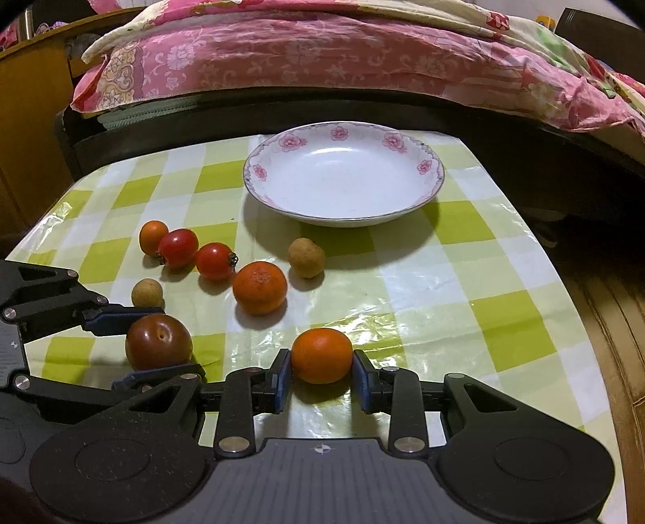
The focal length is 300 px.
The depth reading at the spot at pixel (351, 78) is 32 cm.
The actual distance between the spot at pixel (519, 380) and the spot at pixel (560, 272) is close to 65 cm.
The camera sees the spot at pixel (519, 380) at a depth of 15 cm.
